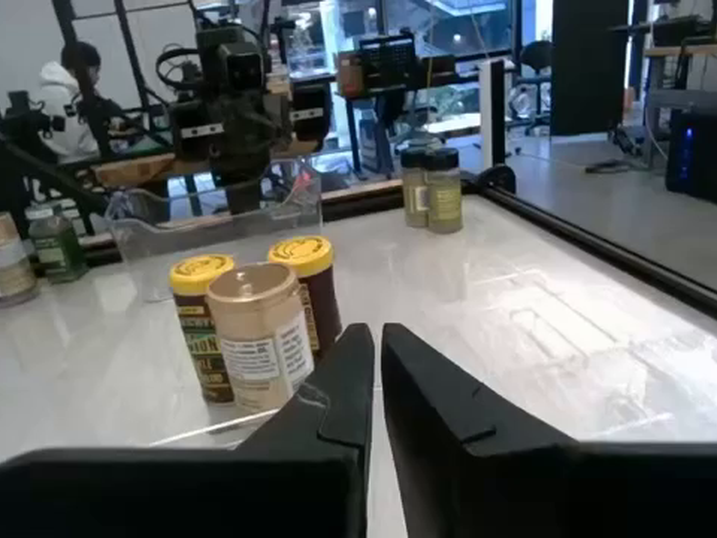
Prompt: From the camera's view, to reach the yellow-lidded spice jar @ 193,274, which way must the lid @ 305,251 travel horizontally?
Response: left

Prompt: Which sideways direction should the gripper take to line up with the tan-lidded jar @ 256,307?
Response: left

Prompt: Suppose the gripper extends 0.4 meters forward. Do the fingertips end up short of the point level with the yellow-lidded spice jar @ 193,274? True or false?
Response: false

